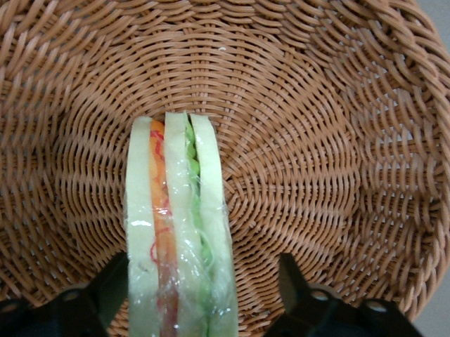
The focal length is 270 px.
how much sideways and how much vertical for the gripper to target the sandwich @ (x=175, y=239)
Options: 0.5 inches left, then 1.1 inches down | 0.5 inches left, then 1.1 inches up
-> 0.5 inches left, then 1.1 inches up
